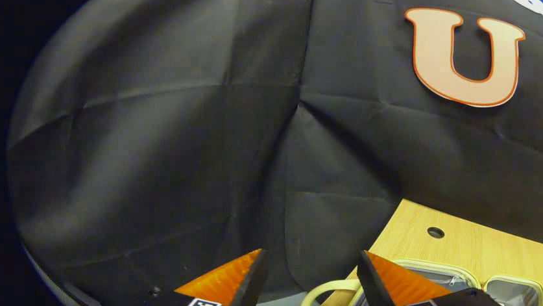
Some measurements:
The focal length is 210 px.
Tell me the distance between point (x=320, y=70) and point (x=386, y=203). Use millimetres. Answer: approx 566 millimetres
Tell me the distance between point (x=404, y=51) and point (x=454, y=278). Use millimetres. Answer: approx 634 millimetres
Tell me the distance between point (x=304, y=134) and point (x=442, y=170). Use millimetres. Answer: approx 467 millimetres
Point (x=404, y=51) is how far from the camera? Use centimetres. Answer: 41 centimetres, roughly.
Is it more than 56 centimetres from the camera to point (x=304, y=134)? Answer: yep
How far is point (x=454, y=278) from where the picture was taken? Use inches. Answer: About 8 inches.
